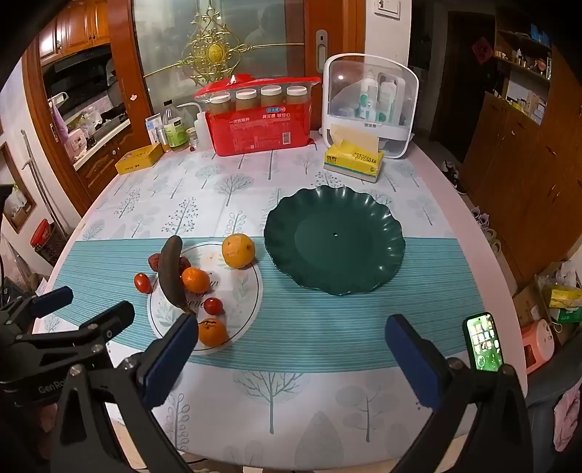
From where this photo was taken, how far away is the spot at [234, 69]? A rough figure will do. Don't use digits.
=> Fifty-four centimetres
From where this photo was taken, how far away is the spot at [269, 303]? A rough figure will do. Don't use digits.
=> Thirty-one centimetres
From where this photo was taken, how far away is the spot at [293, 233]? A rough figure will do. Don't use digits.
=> Thirty-nine centimetres
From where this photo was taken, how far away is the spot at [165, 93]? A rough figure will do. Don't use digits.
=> Fifty-seven centimetres
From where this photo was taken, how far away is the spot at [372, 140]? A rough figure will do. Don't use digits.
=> Forty-nine centimetres
